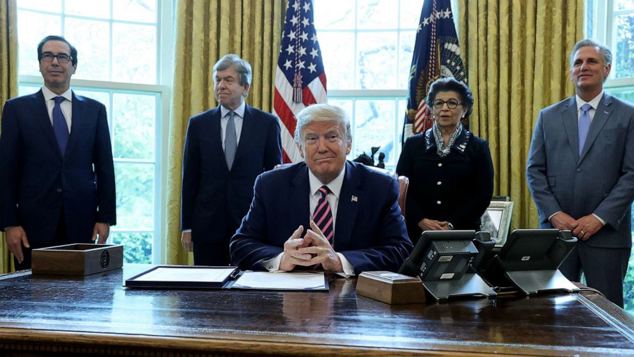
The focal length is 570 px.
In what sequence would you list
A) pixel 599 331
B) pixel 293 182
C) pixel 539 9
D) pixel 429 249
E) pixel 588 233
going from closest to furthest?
1. pixel 599 331
2. pixel 429 249
3. pixel 293 182
4. pixel 588 233
5. pixel 539 9

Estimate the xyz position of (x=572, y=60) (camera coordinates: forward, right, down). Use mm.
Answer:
(3371, 1516, -698)

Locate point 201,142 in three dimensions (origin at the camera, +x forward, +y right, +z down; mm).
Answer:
(3469, -703, -220)

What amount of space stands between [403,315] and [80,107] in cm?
263

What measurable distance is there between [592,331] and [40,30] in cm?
457

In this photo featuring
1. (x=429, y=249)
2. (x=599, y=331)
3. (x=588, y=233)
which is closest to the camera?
(x=599, y=331)

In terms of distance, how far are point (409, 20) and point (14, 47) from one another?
3045mm

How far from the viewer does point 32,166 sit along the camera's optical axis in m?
3.21

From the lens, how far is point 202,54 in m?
4.48

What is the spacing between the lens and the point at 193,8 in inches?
175

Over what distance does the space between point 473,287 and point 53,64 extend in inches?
106

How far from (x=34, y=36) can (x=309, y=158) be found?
332 cm

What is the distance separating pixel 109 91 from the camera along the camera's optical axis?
4.66 meters

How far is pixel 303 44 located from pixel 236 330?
3.42 metres

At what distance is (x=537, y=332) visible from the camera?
1.24 meters

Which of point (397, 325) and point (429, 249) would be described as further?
point (429, 249)

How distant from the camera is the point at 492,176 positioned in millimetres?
3301

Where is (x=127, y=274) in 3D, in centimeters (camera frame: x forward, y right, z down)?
(196, -65, 33)

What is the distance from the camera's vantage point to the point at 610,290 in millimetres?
3170

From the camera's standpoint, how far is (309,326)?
4.09 feet

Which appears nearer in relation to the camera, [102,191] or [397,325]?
[397,325]

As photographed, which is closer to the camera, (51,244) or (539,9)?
(51,244)

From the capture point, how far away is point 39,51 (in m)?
3.29
